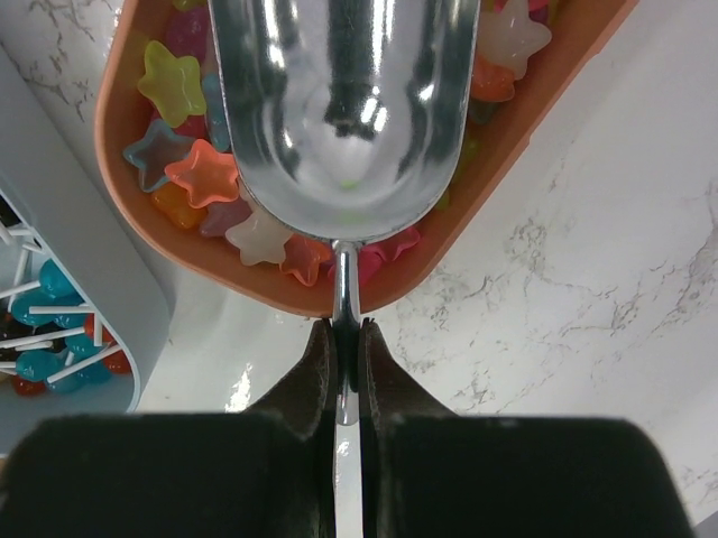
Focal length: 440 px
Estimate how far from the lens the spot at <459, 111> is. Give it in inches.
Answer:
4.1 inches
For this image, determine the depth of the spot at <651, 170>. Give it in inches.
Answer:
6.6 inches
Camera distance of the spot at <127, 281> (inches)?
Answer:
6.2 inches
How far does the camera sit from the spot at <157, 100> (inches)?
Answer:
4.7 inches
distance camera the spot at <479, 256>
Give it in inches.
Answer:
7.3 inches
Which is closer to where the photo was taken from, the spot at <572, 239> or the spot at <43, 170>?
Answer:
the spot at <43, 170>
In three-dimensional space, how far apart are the spot at <459, 111> and the spot at <651, 170> (inches)?
Answer:
4.3 inches
